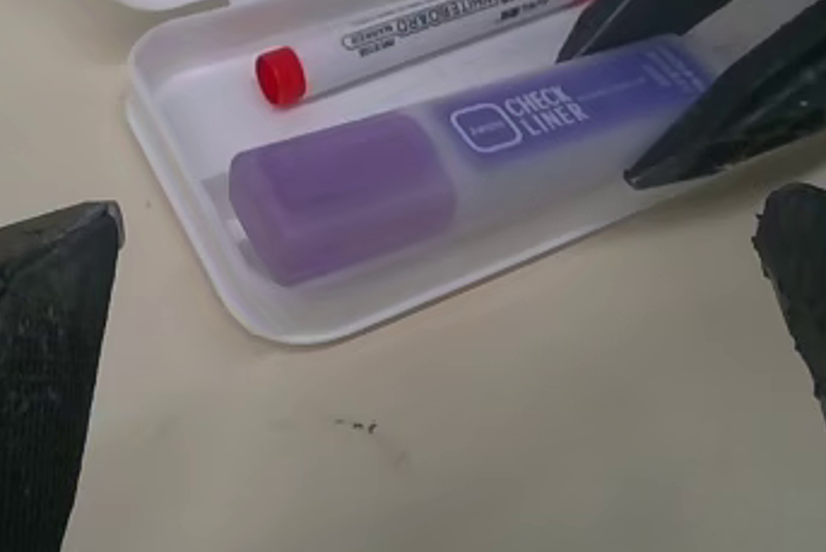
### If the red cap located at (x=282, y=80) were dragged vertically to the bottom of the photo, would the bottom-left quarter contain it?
Yes.

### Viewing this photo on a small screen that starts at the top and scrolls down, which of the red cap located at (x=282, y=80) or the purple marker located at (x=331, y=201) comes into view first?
The red cap.

